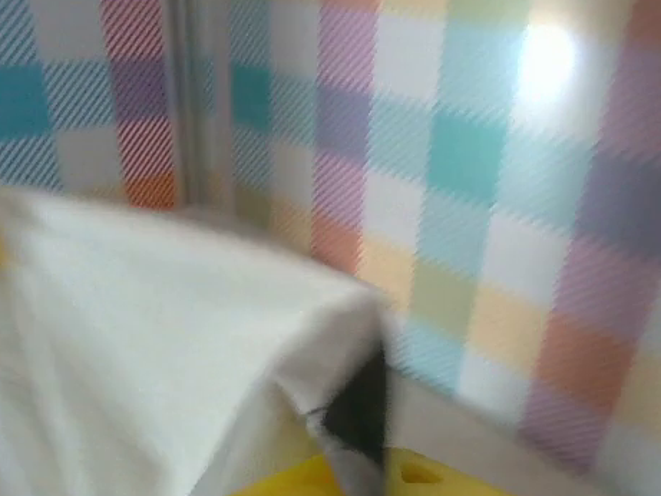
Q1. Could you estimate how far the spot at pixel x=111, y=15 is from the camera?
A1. approx. 76.4 cm

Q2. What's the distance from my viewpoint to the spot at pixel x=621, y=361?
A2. approx. 52.9 cm

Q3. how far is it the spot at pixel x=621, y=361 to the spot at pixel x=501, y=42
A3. approx. 32.9 cm

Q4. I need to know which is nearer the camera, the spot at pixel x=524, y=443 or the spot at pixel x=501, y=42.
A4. the spot at pixel x=501, y=42

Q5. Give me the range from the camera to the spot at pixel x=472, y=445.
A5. approx. 61.6 cm

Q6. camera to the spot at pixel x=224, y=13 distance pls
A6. approx. 78.6 cm

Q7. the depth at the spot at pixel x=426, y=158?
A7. approx. 62.3 cm

